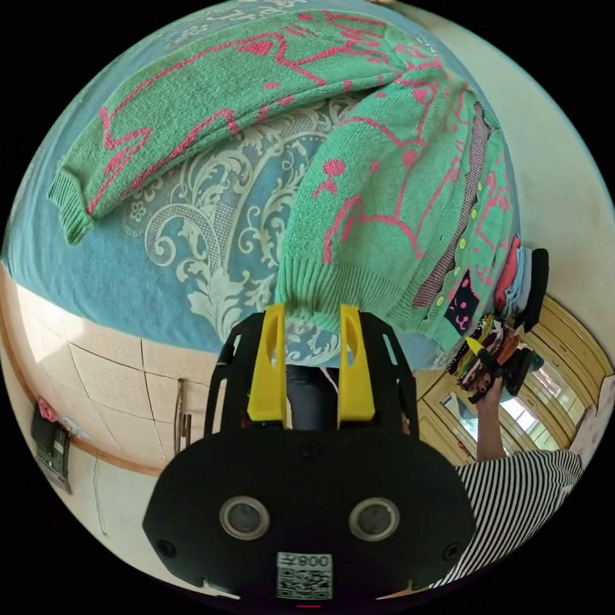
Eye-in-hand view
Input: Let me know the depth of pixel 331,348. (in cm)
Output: 31.9 cm
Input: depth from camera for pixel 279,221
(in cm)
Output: 18.9 cm
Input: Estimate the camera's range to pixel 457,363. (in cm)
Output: 77.1 cm
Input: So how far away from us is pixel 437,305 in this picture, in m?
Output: 0.383 m
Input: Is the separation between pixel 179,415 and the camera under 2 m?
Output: yes
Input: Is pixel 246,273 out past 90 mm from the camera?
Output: yes
